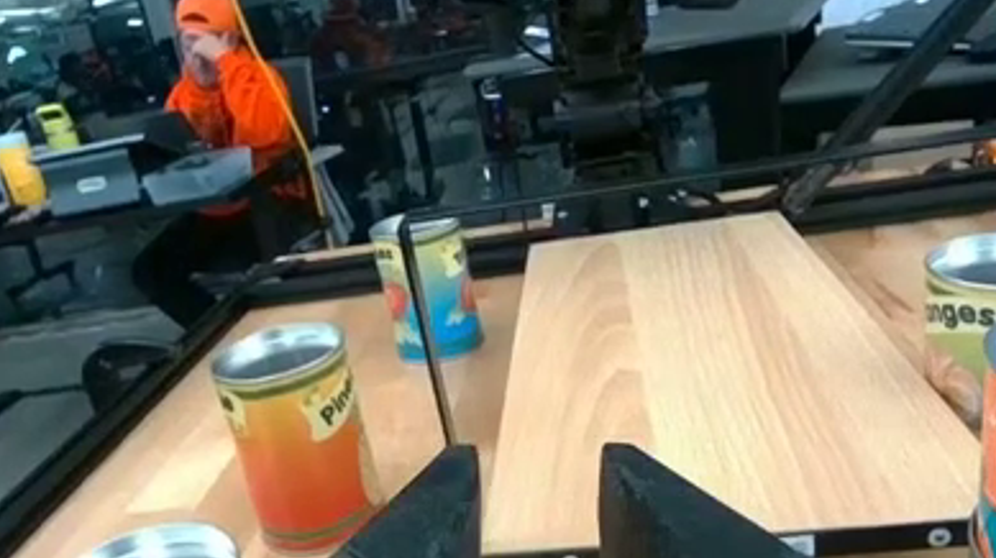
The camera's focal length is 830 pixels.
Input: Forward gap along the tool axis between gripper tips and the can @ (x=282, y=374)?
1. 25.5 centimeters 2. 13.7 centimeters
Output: 1
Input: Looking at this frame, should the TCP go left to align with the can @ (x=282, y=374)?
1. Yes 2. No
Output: 1
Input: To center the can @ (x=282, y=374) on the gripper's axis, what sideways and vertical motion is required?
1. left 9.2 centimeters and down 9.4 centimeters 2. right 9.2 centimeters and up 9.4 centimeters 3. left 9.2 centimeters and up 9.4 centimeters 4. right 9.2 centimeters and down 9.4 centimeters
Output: 1
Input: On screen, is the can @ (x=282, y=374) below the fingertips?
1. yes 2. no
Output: 2
